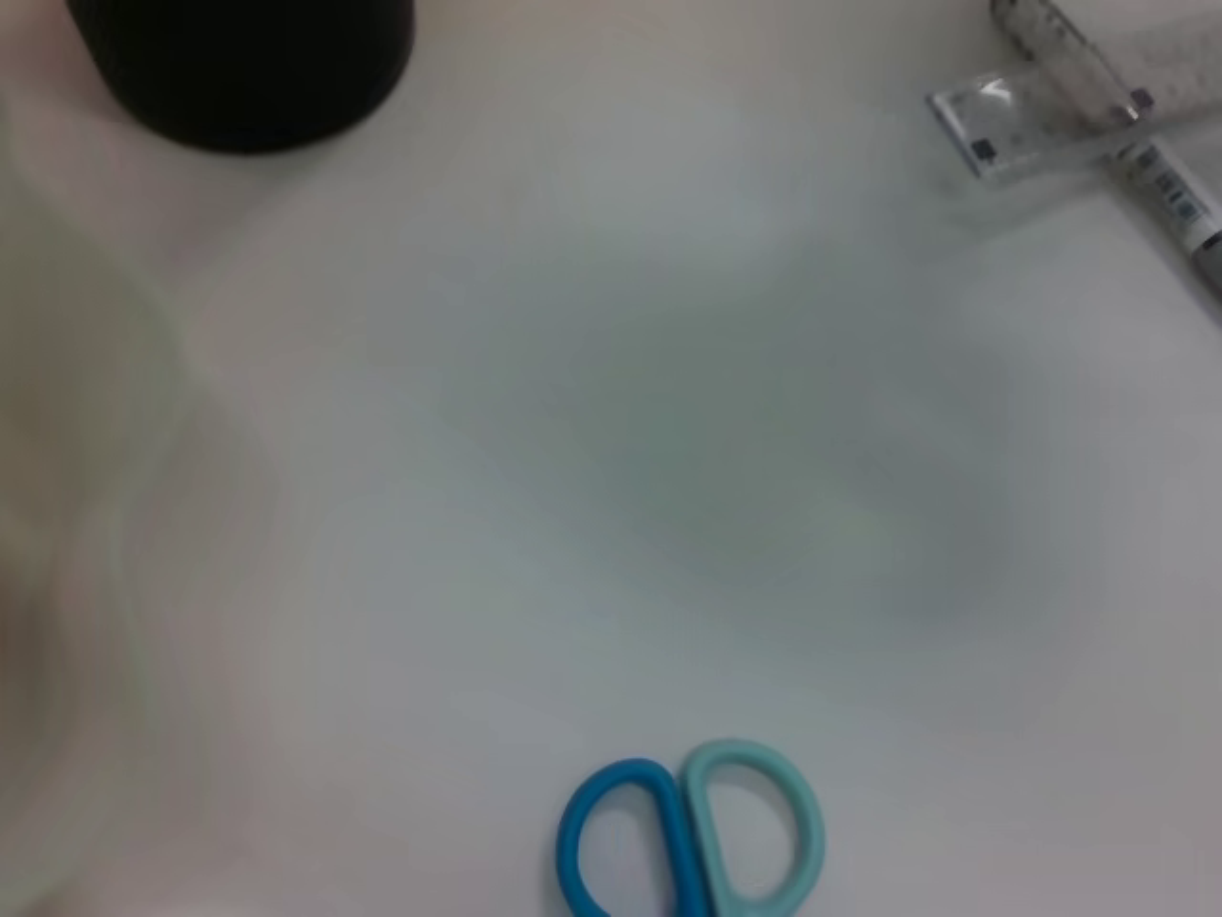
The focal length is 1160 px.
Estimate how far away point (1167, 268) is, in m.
0.289
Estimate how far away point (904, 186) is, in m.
0.293
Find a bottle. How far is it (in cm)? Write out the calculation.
Position in the image: (222, 75)
Opposite edges: (104, 76), (398, 76)
Apparent size = 398 - 104 = 294 px
Actual size ~ 6.7 cm
Depth = focal length * actual size / apparent size = 1160 * 6.7 / 294 = 26.4 cm
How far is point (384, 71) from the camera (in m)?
0.284
